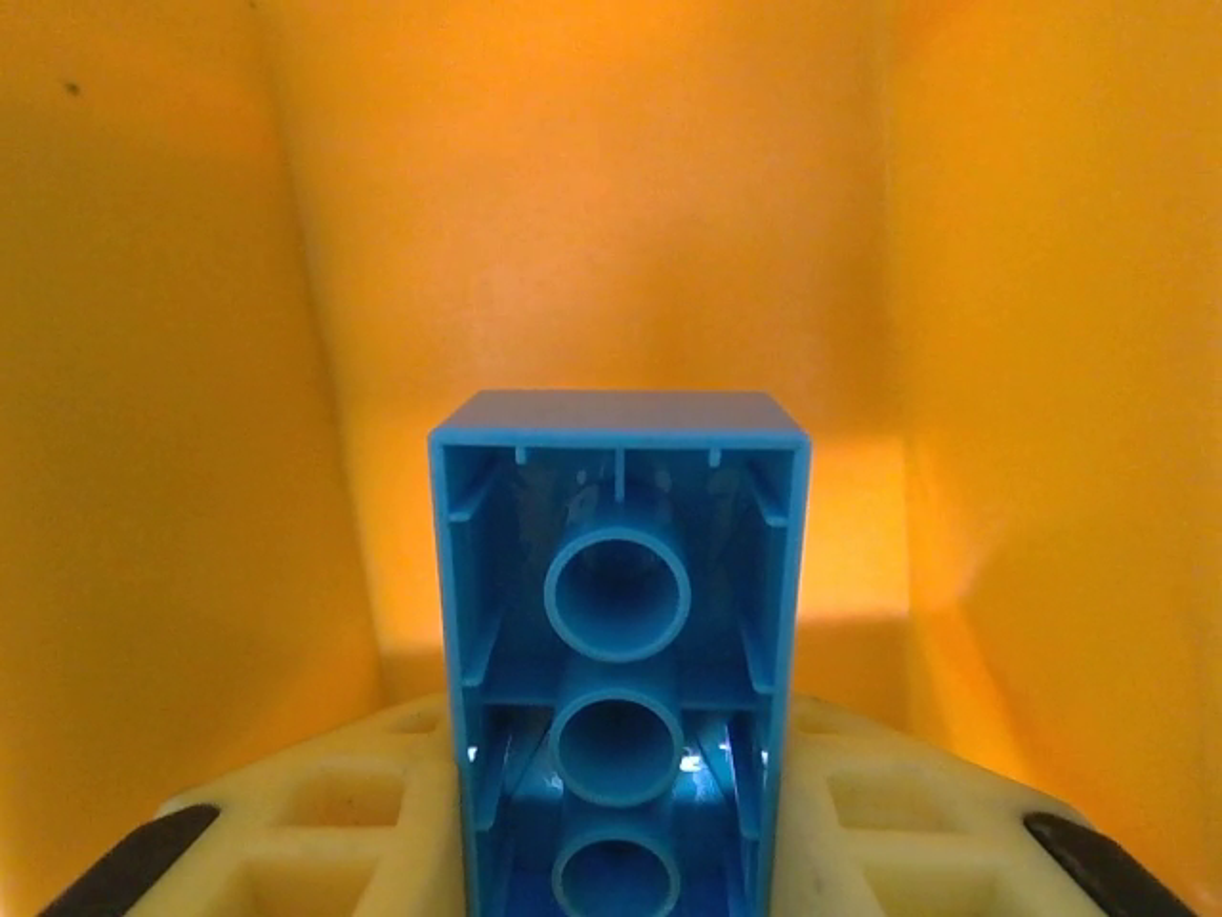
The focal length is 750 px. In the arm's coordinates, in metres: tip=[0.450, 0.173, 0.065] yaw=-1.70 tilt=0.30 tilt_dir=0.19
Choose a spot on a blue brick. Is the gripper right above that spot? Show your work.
Blue brick: at (617, 574)
Where the gripper would land: (618, 726)
Offset right in the picture ≈ 0.001 m
Offset up in the picture ≈ 0.023 m
Picture right, in the arm's axes = (cos(yaw), sin(yaw)) = (cos(-1.70), sin(-1.70)) = (-0.129, -0.992)
Picture up, in the arm's axes = (-sin(yaw), cos(yaw)) = (0.992, -0.129)
Move = offset right × picture right + offset up × picture up = 0.001 × (-0.129, -0.992) + 0.023 × (0.992, -0.129) = (0.023, -0.004) m
New position = tip + move = (0.450, 0.173) + (0.023, -0.004) = (0.473, 0.169) m
Distance to move = √(0.023² + (-0.004)²) = 0.023 m
Lined up (within 0.02 m)? 0.023 ≥ 0.02, so no
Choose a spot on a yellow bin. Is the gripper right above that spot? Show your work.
Yellow bin: at (153, 344)
Where the gripper would land: (618, 726)
Offset right in the picture ≈ -0.054 m
Offset up in the picture ≈ 0.047 m
Picture right, in the arm's axes = (cos(yaw), sin(yaw)) = (cos(-1.70), sin(-1.70)) = (-0.129, -0.992)
Picture up, in the arm's axes = (-sin(yaw), cos(yaw)) = (0.992, -0.129)
Move = offset right × picture right + offset up × picture up = -0.054 × (-0.129, -0.992) + 0.047 × (0.992, -0.129) = (0.054, 0.048) m
New position = tip + move = (0.450, 0.173) + (0.054, 0.048) = (0.504, 0.221) m
Distance to move = √(0.054² + 0.048²) = 0.072 m
Lined up (within 0.02 m)? 0.072 ≥ 0.02, so no
